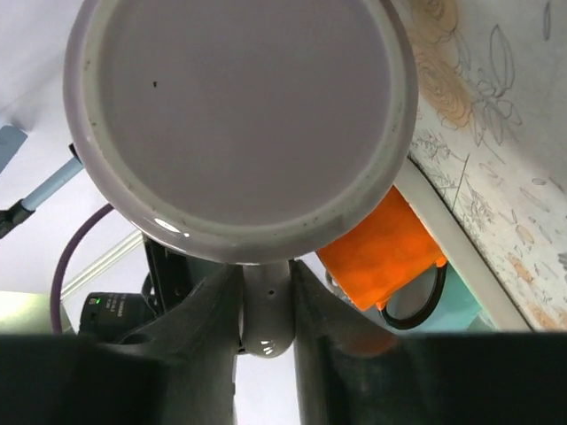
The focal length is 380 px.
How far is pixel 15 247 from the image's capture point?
88.2 cm

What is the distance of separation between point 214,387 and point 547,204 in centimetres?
12.0

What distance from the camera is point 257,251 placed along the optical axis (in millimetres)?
108

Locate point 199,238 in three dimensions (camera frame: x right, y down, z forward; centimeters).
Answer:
(-2.3, 0.7, 10.5)

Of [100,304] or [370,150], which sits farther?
[100,304]

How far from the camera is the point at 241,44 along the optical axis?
0.108 meters

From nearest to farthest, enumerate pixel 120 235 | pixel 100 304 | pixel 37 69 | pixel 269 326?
pixel 269 326 < pixel 100 304 < pixel 37 69 < pixel 120 235

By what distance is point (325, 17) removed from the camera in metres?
0.111

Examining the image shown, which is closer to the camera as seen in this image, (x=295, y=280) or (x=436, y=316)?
(x=295, y=280)

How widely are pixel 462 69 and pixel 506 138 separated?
2.7 centimetres

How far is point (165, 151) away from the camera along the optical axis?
0.343 ft

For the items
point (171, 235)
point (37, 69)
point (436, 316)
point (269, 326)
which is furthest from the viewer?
point (37, 69)

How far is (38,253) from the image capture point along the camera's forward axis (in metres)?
0.949

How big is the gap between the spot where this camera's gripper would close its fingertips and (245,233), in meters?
0.044

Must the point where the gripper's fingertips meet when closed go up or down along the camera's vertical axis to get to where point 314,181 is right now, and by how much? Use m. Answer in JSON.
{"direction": "up", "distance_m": 0.029}

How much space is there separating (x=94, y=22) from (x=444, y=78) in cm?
11.4

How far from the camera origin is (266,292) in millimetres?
128

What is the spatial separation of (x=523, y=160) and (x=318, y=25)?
0.078 metres

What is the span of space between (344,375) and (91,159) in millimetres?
85

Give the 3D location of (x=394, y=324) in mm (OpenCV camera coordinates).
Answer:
(88, 89, 307)

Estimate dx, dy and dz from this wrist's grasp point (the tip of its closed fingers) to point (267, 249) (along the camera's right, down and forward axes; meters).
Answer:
(0.002, -0.010, -0.040)

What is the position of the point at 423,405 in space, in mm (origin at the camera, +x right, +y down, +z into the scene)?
(12, 16, 32)

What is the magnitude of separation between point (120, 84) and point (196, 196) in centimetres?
3.6

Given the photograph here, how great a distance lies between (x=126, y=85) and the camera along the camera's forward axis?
10.2cm

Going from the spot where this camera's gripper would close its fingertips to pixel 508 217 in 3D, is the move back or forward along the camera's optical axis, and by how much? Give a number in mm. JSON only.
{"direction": "forward", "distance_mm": 22}

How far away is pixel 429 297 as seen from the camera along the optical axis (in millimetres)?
308

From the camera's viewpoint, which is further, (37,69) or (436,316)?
(37,69)
